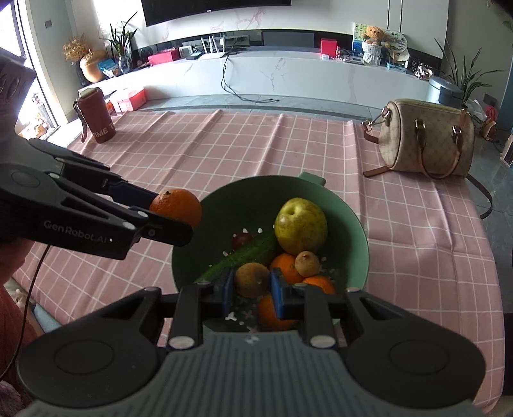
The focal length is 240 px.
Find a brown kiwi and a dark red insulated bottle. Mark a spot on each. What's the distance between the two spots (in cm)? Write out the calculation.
Brown kiwi: pixel (251, 278), depth: about 12.8 cm
Dark red insulated bottle: pixel (95, 115), depth: about 51.8 cm
Offset across the image: about 53.8 cm
Depth offset = 51.8 - 12.8 = 39.0 cm
Distance = sqrt(offset across the image^2 + depth offset^2) = sqrt(53.8^2 + 39.0^2) = 66.4 cm
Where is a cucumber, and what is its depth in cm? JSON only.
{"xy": [243, 256], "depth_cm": 24.8}
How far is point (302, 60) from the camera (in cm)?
134.4
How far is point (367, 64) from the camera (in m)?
1.278
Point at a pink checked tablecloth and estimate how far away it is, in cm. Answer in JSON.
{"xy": [256, 144], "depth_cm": 48.0}
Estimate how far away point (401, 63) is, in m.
1.210
